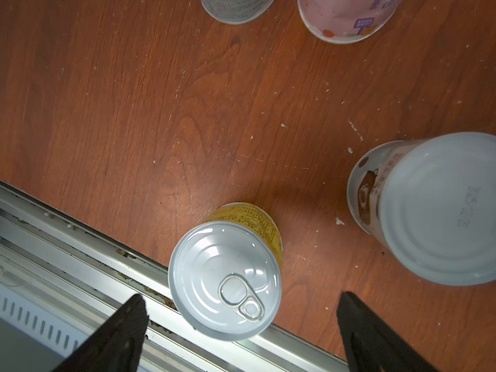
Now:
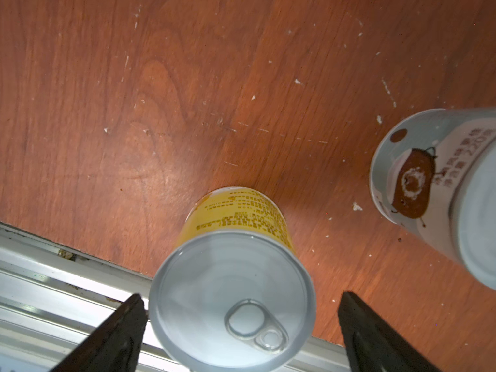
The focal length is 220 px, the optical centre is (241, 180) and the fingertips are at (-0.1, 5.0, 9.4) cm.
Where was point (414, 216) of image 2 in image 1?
[368, 222]
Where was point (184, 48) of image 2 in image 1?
[205, 108]
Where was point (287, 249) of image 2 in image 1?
[260, 238]
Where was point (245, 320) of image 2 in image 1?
[232, 292]
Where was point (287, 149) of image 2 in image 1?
[277, 174]
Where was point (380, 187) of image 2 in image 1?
[352, 203]
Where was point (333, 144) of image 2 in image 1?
[314, 170]
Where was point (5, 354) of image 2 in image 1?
[73, 325]
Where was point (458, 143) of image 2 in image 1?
[387, 164]
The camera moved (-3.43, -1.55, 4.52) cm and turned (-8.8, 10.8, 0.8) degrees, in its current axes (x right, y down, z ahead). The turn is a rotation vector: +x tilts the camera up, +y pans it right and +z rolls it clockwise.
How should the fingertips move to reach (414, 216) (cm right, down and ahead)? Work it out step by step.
Match in image 1: (368, 222)
Lens distortion: small
With the camera's turn undone = (368, 222) rotated by (8.8, -10.8, -0.8) degrees = (316, 184)
Shift in x = 316 - 414 = -98 px
Pixels from centre = 316 - 241 = 75 px
Depth = (focal length * move right - pixels from centre * move ahead) / shift = (220 * (-3.43) - 75 * 4.52) / (-98) = (-754.6 - 339) / (-98) = -1093.6 / (-98) = 11.2 cm
Right of the camera = (x - centre x) * depth / focal length = (414 - 241) * 11.2 / 220 = 8.8 cm
Down from the camera = (y - centre y) * depth / focal length = (216 - 180) * 11.2 / 220 = 1.8 cm
From the fingertips = (right, down, depth) - fingertips = (8.8, 1.8, 11.2) - (-0.1, 5.0, 9.4) = (8.9, -3.2, 1.8) cm
Between the fingers? no
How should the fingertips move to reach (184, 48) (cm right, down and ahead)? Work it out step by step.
Match in image 1: (205, 108)
Lens distortion: small
With the camera's turn undone = (205, 108) rotated by (8.8, -10.8, -0.8) degrees = (155, 64)
Shift in x = 155 - 184 = -29 px
Pixels from centre = 155 - 241 = -86 px
Depth = (focal length * move right - pixels from centre * move ahead) / shift = (220 * (-3.43) - (-86) * 4.52) / (-29) = (-754.6 - (-388.72)) / (-29) = -365.88 / (-29) = 12.6 cm
Right of the camera ~ -3.3 cm
Down from the camera ~ -7.1 cm
From the fingertips = (right, down, depth) - fingertips = (-3.3, -7.1, 12.6) - (-0.1, 5.0, 9.4) = (-3.2, -12.1, 3.2) cm
Between the fingers? no
